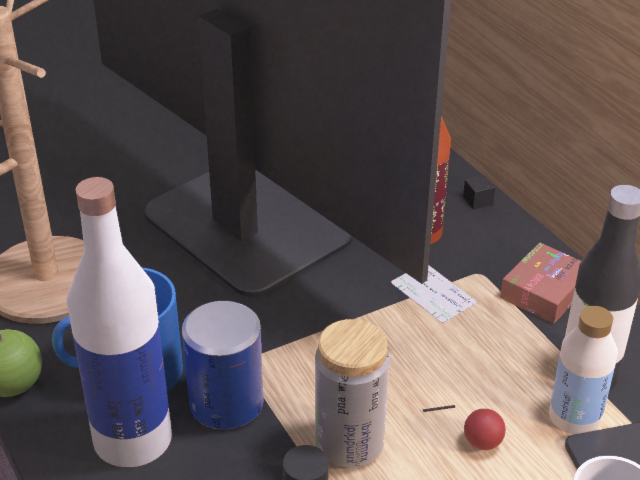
Query: How far back from the lens is the spot at pixel (449, 112)? Reply in plain English.
Result: The camera is 1.714 metres from the spot at pixel (449, 112).
Query: How far back from the lens is the ball @ (484, 429)? Reply in plain English.
Result: The camera is 1.058 metres from the ball @ (484, 429).
Query: How far back from the lens is the block @ (479, 192)? Reply in plain English.
Result: The camera is 1.364 metres from the block @ (479, 192).
Query: How far back from the lens is the spot at pixel (0, 143)? Reply in plain English.
Result: The camera is 1.486 metres from the spot at pixel (0, 143).
